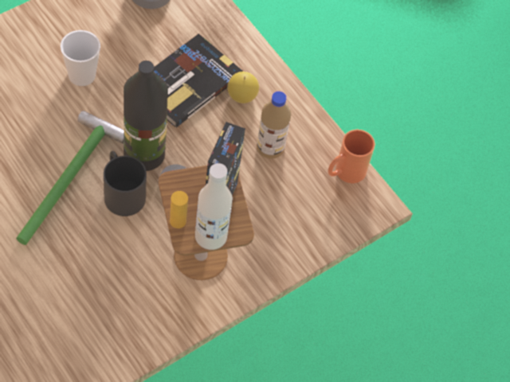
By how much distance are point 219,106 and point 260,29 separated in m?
1.103

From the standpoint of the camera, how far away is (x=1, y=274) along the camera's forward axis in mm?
2576

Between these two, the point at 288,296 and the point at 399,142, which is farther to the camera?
the point at 399,142

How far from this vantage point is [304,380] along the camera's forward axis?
331.8 centimetres

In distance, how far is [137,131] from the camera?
2601 mm

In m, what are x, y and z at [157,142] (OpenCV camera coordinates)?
(-0.199, -0.100, 2.646)

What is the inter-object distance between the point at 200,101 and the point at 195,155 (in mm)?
128

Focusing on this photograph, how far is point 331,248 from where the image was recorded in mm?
2669

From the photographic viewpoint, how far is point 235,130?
7.629 ft

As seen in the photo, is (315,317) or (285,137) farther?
(315,317)

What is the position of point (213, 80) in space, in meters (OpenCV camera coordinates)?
(-0.091, -0.241, 2.837)

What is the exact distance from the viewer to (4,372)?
8.109ft

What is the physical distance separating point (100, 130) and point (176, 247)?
1.440 feet

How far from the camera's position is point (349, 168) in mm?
2708

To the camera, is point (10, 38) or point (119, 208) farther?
point (10, 38)

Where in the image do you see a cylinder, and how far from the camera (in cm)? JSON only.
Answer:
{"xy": [178, 209], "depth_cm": 237.3}

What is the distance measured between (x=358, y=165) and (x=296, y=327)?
0.814m

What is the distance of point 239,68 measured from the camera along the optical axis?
2.860 m
